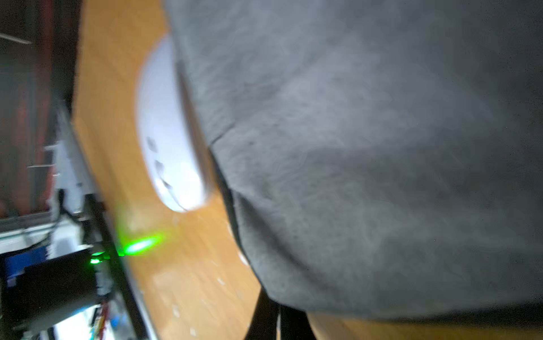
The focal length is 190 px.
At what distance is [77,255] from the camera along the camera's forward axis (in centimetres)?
21.6

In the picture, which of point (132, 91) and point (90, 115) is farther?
point (90, 115)

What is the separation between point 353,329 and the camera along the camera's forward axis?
0.283ft

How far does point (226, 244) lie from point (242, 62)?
0.334 ft

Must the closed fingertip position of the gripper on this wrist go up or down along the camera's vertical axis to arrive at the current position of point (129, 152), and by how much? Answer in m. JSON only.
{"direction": "up", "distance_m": 0.068}

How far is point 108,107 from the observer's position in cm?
23.2

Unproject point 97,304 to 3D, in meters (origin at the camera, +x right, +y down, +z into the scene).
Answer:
(-0.207, 0.151, 0.227)

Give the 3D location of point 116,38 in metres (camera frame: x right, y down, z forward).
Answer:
(-0.163, -0.130, 0.201)

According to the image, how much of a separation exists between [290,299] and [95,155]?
1.107 ft

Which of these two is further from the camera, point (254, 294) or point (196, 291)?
point (196, 291)

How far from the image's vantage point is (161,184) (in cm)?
12.7

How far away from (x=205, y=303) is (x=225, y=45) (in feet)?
0.525

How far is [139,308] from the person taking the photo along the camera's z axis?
0.211 m

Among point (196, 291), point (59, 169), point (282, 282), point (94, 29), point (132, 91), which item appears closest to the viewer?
point (282, 282)

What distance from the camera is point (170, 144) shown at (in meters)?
0.110

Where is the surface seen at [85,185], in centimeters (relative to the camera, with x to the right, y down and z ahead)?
(-28.6, 2.3, 29.3)

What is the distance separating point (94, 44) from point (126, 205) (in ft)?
0.663

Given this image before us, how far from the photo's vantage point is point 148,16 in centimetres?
15.8

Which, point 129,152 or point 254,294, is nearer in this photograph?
point 254,294

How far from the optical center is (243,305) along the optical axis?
0.121 metres

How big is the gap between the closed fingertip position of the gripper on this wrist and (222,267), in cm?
5.0

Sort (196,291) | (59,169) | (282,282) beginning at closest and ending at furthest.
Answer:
(282,282) < (196,291) < (59,169)

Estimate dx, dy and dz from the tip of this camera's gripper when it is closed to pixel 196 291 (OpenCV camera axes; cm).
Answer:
(-5.9, 3.9, 5.5)

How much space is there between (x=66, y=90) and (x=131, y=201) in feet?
1.036

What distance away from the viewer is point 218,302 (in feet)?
0.443

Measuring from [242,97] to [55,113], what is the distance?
50.7 centimetres

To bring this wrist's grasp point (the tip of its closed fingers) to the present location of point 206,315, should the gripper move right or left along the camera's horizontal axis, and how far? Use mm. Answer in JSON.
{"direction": "left", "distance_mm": 49}
